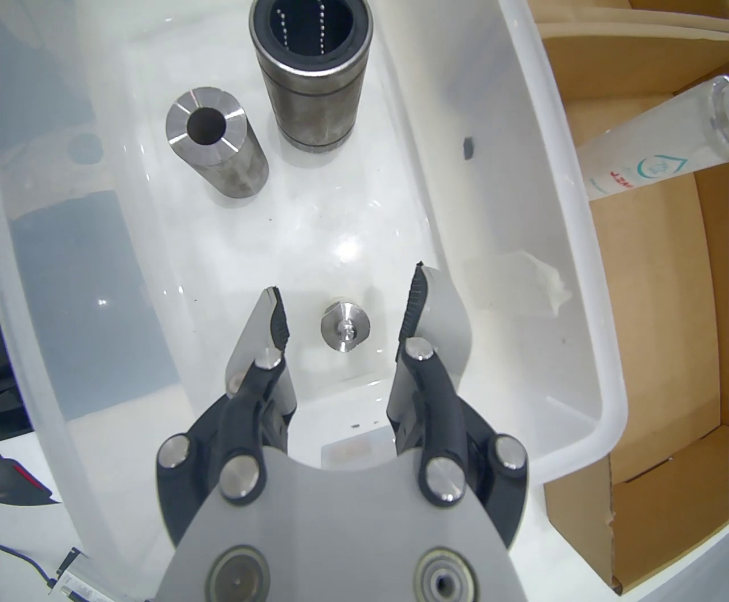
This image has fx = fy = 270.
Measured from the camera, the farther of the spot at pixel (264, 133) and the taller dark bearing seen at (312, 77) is the spot at pixel (264, 133).
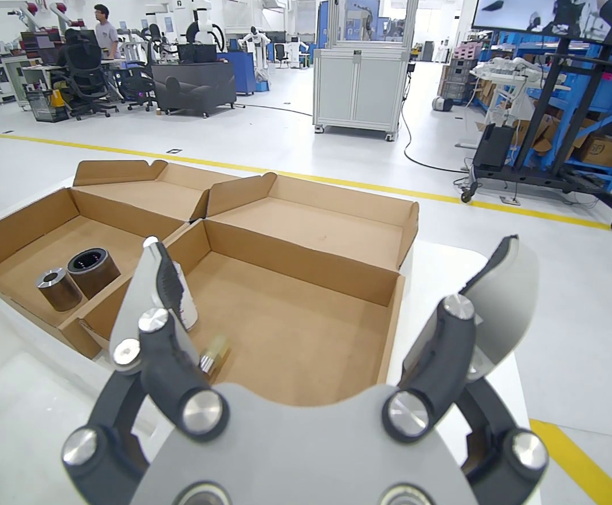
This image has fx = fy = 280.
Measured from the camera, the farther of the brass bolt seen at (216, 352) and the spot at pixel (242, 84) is the spot at pixel (242, 84).
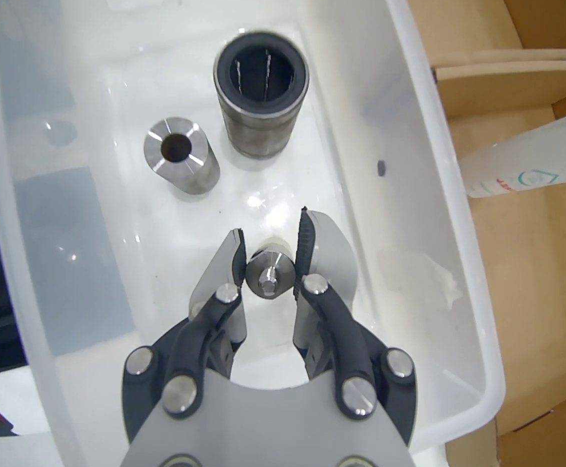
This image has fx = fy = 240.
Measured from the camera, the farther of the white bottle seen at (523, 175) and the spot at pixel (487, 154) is the spot at pixel (487, 154).
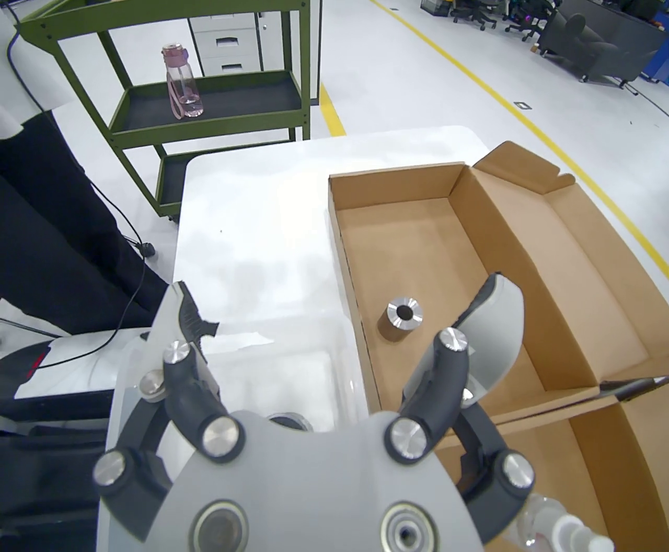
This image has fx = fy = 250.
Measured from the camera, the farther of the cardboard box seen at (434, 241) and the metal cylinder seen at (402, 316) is the cardboard box.
